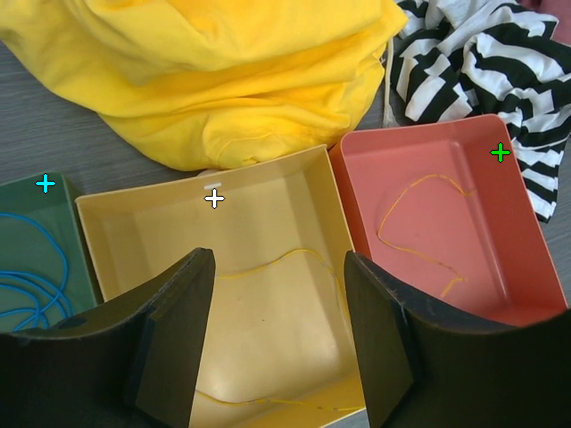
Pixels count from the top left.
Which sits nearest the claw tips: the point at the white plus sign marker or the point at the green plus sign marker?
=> the point at the white plus sign marker
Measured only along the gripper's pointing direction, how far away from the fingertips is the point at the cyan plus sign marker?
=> 0.084 m
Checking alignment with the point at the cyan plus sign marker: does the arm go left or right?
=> left
